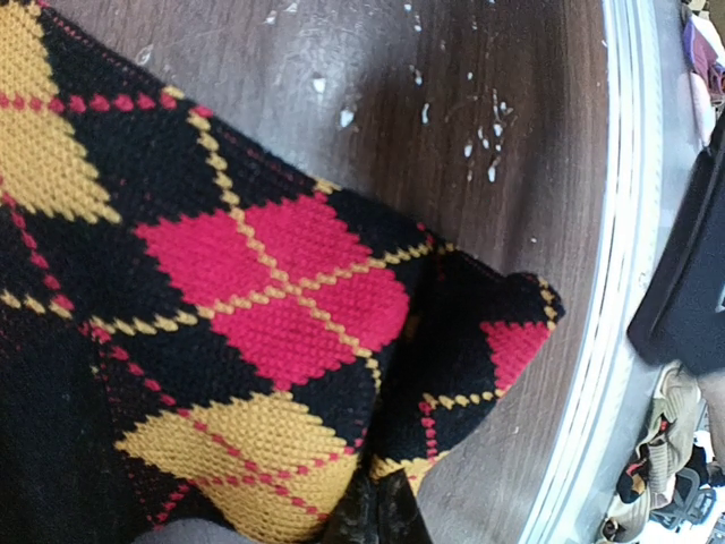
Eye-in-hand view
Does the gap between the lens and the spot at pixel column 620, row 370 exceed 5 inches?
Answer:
yes
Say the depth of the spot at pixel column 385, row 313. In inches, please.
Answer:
3.0
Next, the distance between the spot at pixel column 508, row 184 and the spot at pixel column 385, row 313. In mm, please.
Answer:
68
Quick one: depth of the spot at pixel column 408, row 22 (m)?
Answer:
0.080
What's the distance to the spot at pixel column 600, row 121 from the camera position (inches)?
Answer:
6.2
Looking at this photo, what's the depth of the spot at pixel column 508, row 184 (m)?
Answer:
0.115
